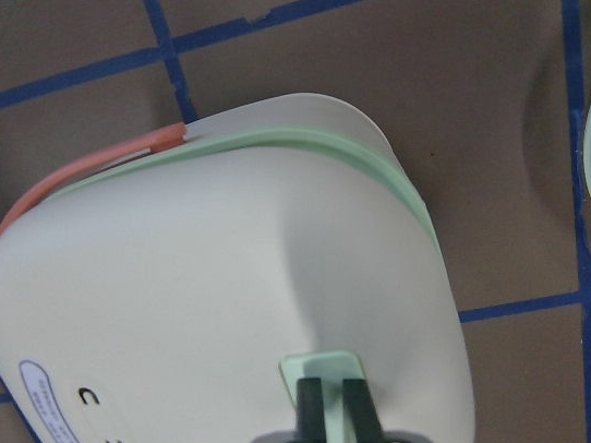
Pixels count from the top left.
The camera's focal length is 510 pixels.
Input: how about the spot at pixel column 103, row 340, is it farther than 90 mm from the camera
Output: yep
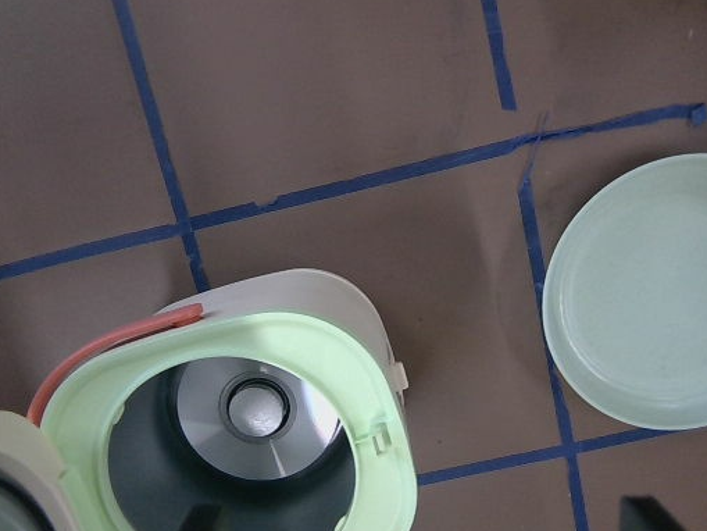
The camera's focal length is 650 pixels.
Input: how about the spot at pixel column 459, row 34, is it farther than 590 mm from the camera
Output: nope
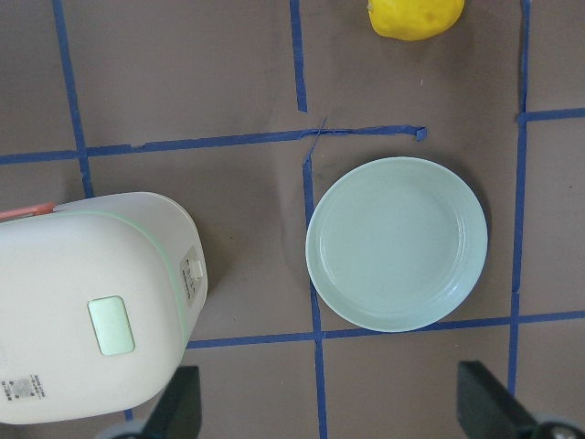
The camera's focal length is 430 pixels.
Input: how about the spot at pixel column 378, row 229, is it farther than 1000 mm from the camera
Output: nope
